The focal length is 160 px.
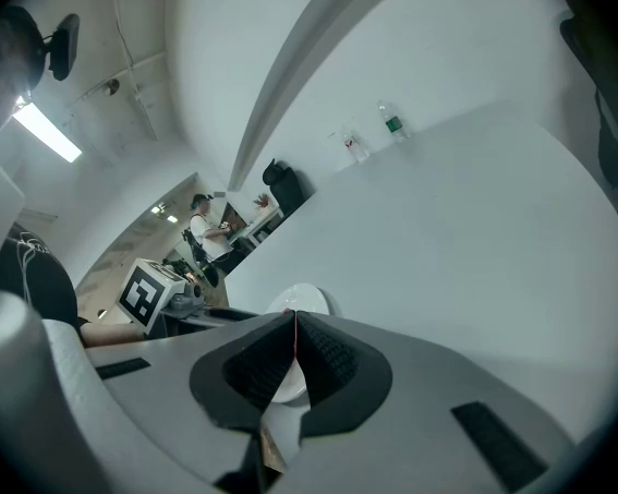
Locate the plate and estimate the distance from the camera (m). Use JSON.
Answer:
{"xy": [301, 299], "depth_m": 0.250}

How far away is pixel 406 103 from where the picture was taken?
52.5 cm

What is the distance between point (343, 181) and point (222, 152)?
164.2cm

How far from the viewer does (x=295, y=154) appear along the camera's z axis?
47.34 inches

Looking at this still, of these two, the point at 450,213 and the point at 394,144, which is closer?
the point at 450,213

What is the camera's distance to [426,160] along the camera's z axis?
340 millimetres

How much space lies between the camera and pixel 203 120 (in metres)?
1.31

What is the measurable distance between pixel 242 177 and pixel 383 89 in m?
2.03

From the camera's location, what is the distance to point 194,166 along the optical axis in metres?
2.24

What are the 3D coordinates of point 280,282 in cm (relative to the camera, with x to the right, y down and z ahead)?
(-6.2, 8.0, 35.6)

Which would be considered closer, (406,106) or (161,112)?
(406,106)

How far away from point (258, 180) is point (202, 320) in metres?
2.03

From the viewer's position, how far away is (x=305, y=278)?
1.003 feet

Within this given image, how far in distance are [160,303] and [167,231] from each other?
6019mm

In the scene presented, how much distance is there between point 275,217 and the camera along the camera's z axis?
2.00 meters

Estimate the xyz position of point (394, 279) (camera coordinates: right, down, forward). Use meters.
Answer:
(0.099, 0.039, 0.181)

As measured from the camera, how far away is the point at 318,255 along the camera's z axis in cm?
34.2

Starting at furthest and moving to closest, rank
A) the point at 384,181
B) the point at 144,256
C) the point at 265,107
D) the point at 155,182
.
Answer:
the point at 144,256
the point at 155,182
the point at 265,107
the point at 384,181
